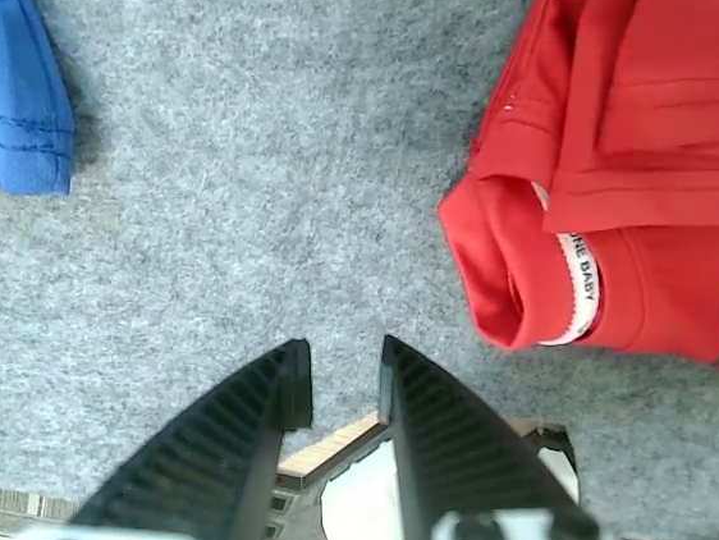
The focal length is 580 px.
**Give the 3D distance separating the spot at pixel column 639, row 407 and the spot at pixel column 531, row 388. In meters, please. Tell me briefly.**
roughly 0.041 m

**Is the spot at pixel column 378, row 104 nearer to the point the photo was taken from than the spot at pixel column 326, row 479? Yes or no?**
Yes.

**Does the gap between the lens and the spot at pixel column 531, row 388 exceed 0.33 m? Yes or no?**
No.

